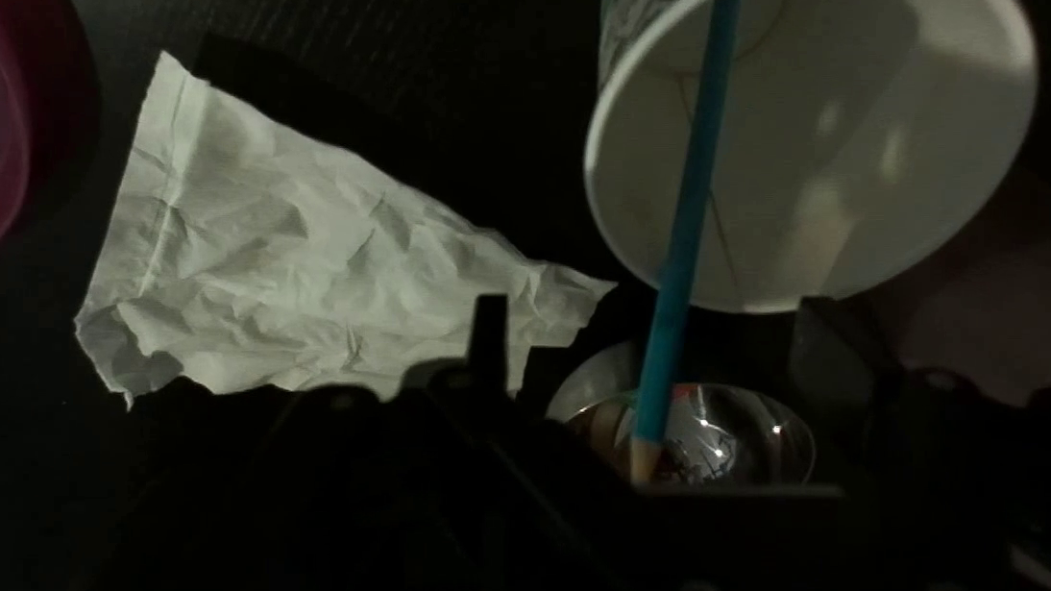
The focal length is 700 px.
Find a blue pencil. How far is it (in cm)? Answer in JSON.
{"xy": [686, 220], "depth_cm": 16.1}
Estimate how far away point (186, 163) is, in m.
0.255
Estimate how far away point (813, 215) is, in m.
0.176
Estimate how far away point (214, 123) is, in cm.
24.4
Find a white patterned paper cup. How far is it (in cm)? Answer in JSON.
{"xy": [813, 133], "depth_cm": 19.0}
